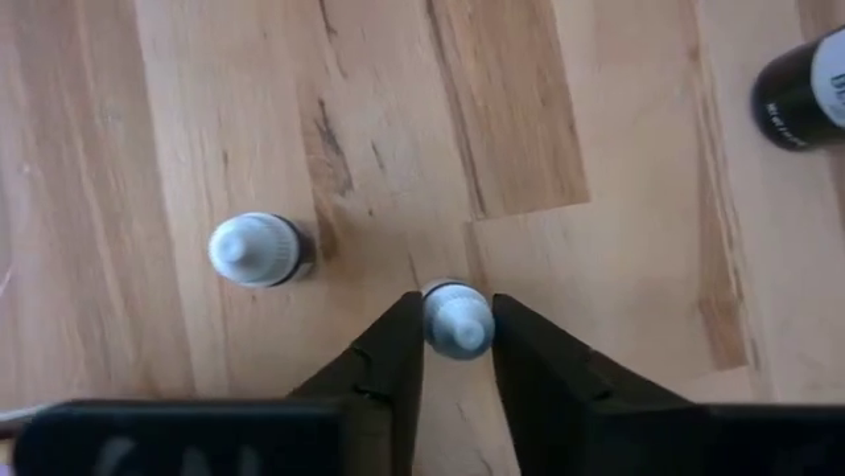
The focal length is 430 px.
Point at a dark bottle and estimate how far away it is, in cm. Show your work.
Pixel: (799, 87)
Edge pixels: (798, 48), (798, 150)
Size in pixels = 150 - 48 = 102 px
Actual size ≈ 3.2 cm
Distance = focal length × actual size / size in pixels = 430 × 3.2 / 102 = 13.5 cm
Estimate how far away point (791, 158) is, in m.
0.146
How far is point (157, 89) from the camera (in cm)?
13.0
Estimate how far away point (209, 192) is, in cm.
13.0
